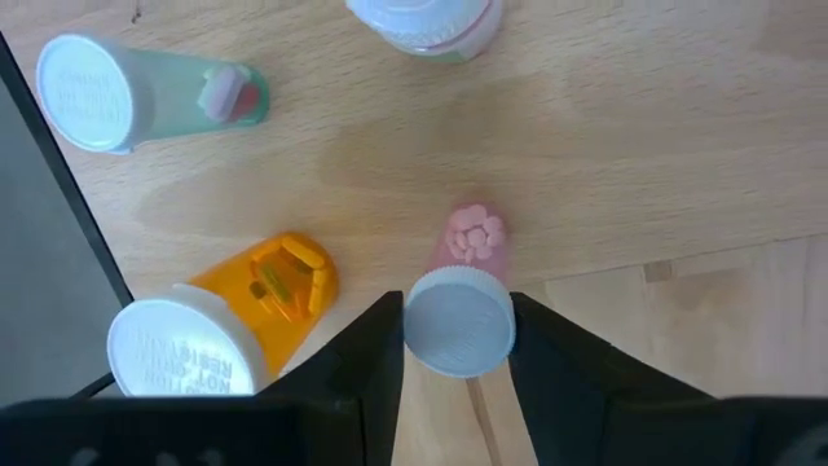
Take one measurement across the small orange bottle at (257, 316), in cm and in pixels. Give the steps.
Real size ≈ 7.4 cm
Edges: (117, 382), (337, 280)
Size in pixels = √((337 - 117)² + (382 - 280)²) = 242 px
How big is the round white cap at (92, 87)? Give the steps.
Real size ≈ 2.4 cm
Edges: (74, 144), (107, 44)
Size in pixels = √((107 - 74)² + (144 - 44)²) = 105 px
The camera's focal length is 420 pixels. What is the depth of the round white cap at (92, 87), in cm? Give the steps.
Depth = focal length · real size / size in pixels = 420 · 2.4 / 105 = 9.6 cm
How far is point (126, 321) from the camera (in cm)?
10.4
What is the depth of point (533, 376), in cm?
8.5
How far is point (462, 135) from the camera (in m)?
0.137
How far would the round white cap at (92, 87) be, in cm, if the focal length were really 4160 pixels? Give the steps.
Depth = focal length · real size / size in pixels = 4160 · 2.4 / 105 = 95.1 cm
